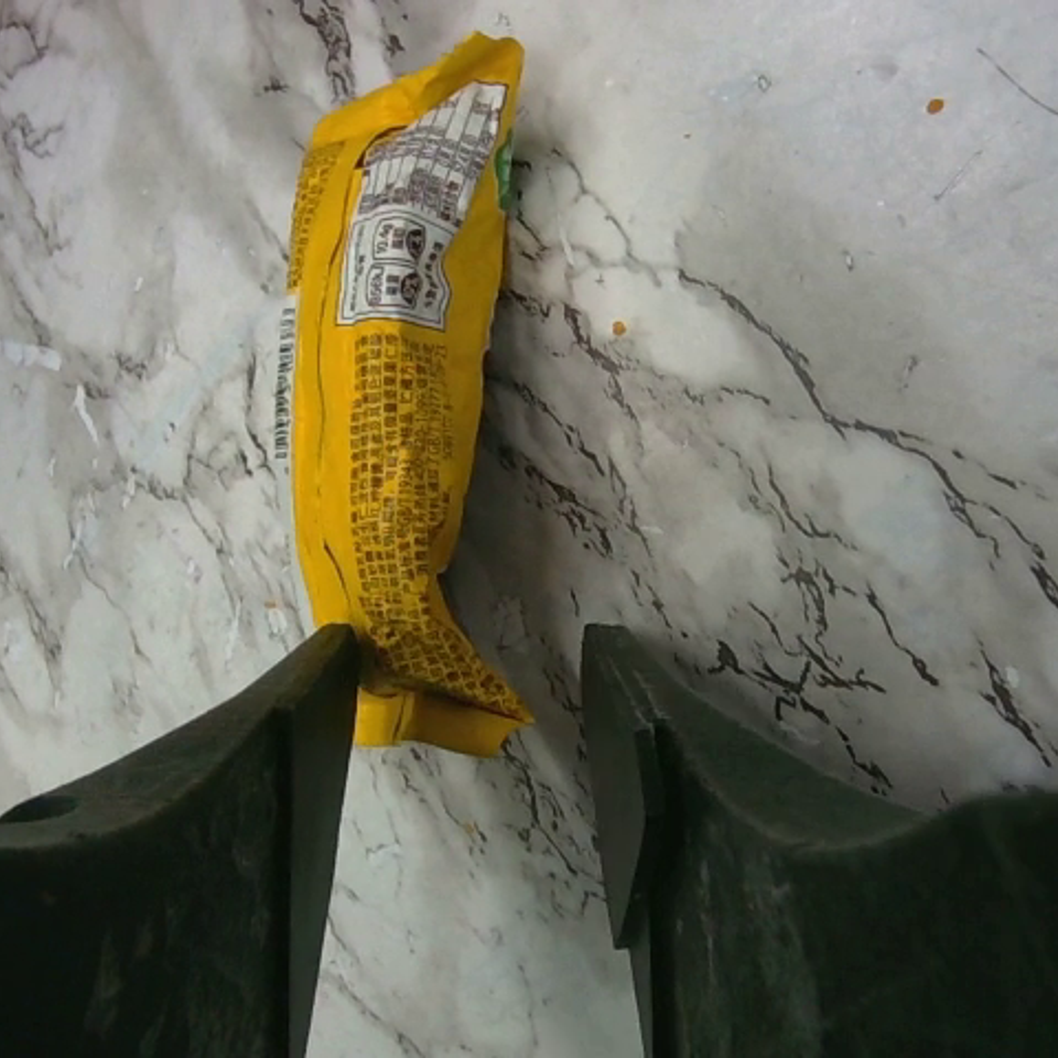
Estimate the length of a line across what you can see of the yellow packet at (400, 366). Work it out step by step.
Real size ≈ 10.9 cm
Edge pixels: (397, 81), (406, 742)
Size in the image = √((406 - 397)² + (742 - 81)²) = 661 px
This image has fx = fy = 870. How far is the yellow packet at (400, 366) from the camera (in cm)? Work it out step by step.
Depth = focal length · real size / size in the image = 870 · 10.9 / 661 = 14.3 cm
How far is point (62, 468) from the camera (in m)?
0.258
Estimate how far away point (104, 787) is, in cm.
8.0
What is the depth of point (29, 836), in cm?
6.0
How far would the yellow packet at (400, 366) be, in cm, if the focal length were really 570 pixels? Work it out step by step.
Depth = focal length · real size / size in the image = 570 · 10.9 / 661 = 9.4 cm
